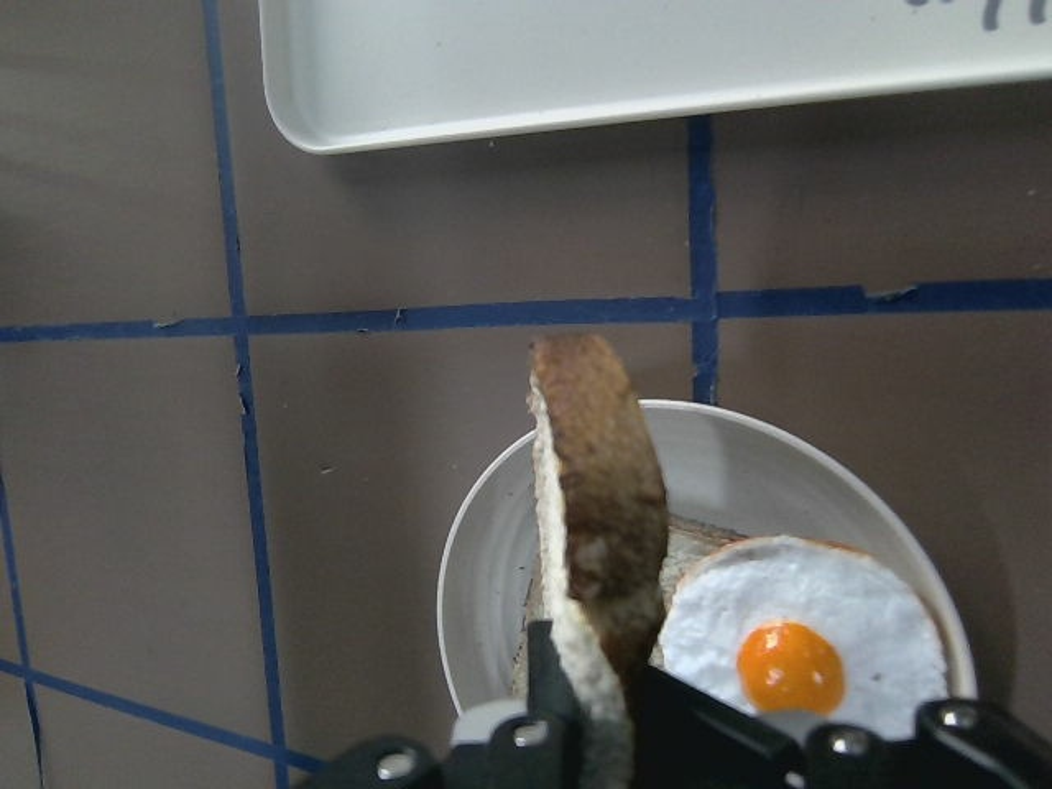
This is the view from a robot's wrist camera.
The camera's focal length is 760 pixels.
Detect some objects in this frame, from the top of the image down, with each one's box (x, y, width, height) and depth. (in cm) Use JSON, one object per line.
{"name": "white tray", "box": [260, 0, 792, 153], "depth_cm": 34.1}
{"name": "white bowl", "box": [437, 401, 539, 311], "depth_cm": 27.4}
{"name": "fried egg", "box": [659, 536, 288, 204], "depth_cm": 25.4}

